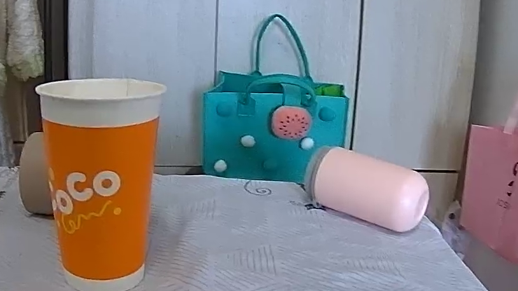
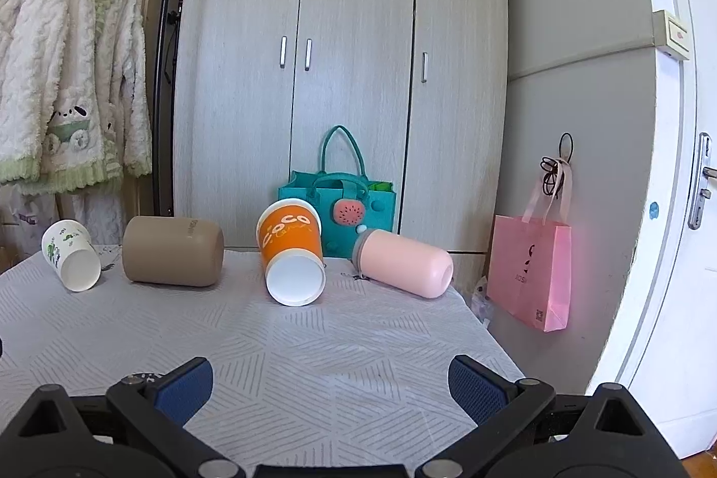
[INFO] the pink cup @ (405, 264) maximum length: 126 millimeters
